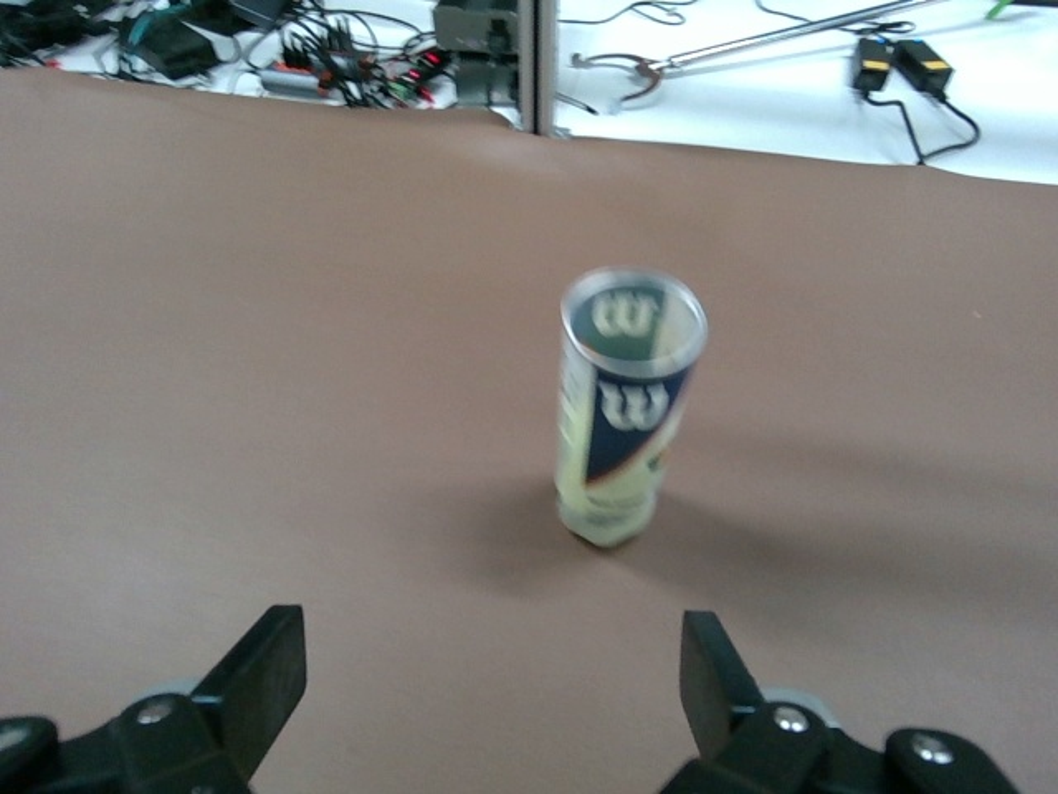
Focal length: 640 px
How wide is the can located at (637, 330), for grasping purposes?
0.072 m
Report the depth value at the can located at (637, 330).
0.388 m
